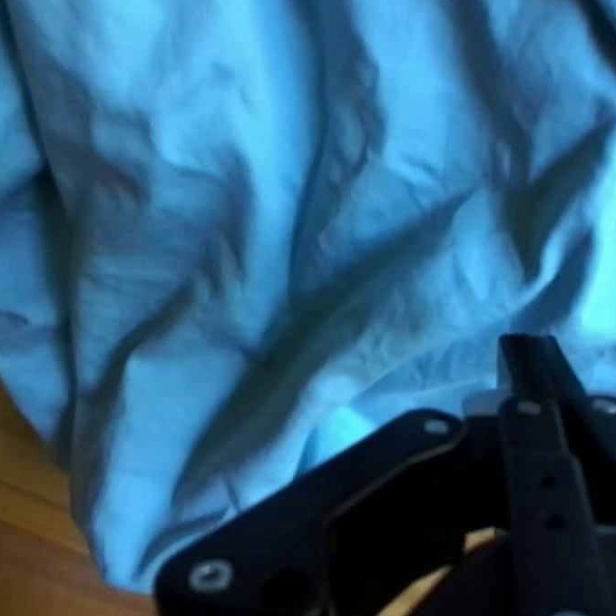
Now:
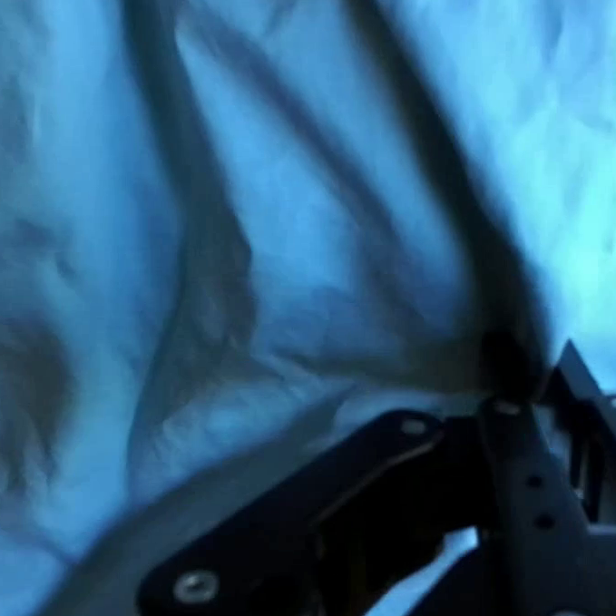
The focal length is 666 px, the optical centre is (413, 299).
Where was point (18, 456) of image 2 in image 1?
[220, 272]
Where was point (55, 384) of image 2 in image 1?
[245, 206]
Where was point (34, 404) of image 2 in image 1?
[229, 226]
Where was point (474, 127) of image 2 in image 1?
out of view
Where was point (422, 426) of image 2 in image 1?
on the gripper
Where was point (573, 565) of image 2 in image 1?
on the gripper
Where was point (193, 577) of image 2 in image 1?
on the gripper
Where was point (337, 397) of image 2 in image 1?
[472, 193]
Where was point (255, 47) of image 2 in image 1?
out of view
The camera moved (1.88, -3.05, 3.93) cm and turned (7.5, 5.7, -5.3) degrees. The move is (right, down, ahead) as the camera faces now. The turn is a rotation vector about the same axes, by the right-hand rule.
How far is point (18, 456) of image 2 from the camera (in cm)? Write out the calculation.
Same point in image 1: (220, 272)
Lens distortion: small
Corrected for the turn = (220, 272) rotated by (-7.5, -5.7, 5.3) degrees = (145, 338)
Shift in x = 145 − 18 = 127 px
Pixels from centre = 145 − 413 = -268 px
Depth = (focal length × move right − pixels from centre × move ahead) ÷ shift = (666 × 1.88 − (-268) × 3.93) ÷ 127 = (1252.08 − (-1053.24)) ÷ 127 = 2305.32 ÷ 127 = 18.2 cm
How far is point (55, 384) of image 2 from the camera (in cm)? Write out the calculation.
Same point in image 1: (245, 206)
Lens distortion: small
Corrected for the turn = (245, 206) rotated by (-7.5, -5.7, 5.3) degrees = (180, 274)
Shift in x = 180 − 55 = 125 px
Pixels from centre = 180 − 413 = -233 px
Depth = (focal length × move right − pixels from centre × move ahead) ÷ shift = (666 × 1.88 − (-233) × 3.93) ÷ 125 = (1252.08 − (-915.69)) ÷ 125 = 2167.77 ÷ 125 = 17.3 cm
